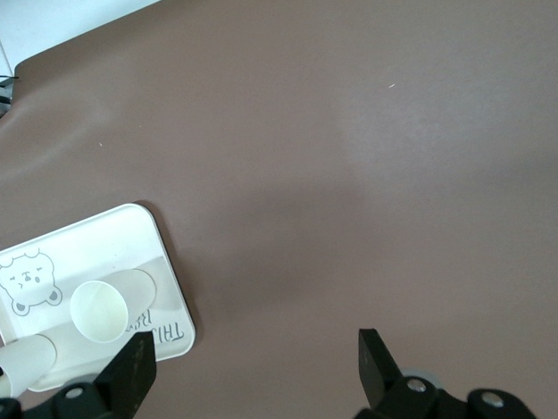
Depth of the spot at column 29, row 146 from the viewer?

49.0 cm

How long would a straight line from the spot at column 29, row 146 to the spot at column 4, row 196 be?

8.8 cm

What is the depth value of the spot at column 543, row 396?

40.4 cm

